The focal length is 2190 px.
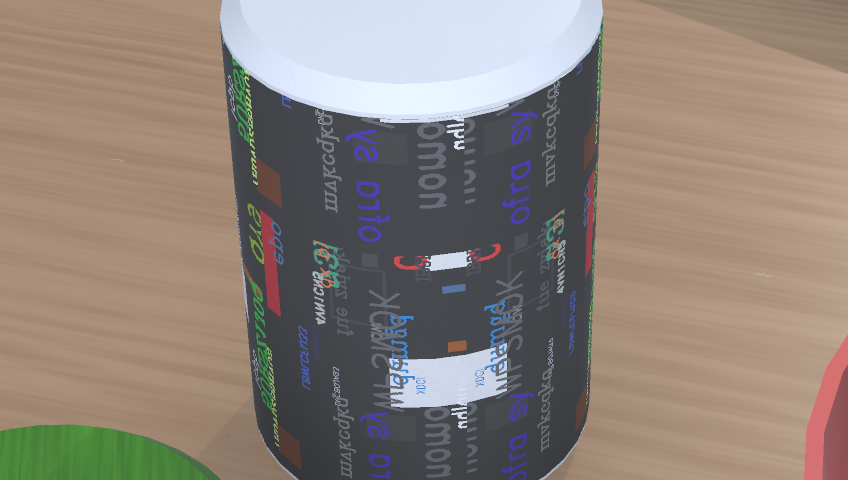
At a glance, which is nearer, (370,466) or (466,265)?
(466,265)

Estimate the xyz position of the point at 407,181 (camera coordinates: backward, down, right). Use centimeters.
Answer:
(-40.5, -1.1, -0.3)

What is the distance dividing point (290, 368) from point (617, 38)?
0.20 meters

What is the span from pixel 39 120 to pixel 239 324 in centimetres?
10.4

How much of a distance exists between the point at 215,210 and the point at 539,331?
0.448ft

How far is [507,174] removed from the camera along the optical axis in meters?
0.41

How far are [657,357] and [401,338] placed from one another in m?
0.10

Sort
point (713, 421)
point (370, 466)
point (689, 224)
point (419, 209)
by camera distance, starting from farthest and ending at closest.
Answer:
point (689, 224), point (713, 421), point (370, 466), point (419, 209)

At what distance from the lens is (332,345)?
43.4 centimetres

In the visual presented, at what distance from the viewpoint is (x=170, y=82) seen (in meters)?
0.60

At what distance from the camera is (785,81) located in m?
0.59

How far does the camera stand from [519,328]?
0.43 metres

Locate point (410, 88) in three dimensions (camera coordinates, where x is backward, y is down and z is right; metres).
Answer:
(-0.396, -0.027, -0.002)

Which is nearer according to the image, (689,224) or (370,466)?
(370,466)

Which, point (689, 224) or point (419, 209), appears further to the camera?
point (689, 224)

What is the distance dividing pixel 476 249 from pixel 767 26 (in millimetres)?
222

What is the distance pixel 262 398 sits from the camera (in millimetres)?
466

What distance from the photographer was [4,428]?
488mm

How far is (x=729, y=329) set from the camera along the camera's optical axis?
510mm

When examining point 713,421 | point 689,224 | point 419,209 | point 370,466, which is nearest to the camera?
point 419,209

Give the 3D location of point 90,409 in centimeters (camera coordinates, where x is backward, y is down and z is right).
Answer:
(-49.3, 3.8, -7.5)

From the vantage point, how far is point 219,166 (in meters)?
0.56

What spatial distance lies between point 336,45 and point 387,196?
0.097ft
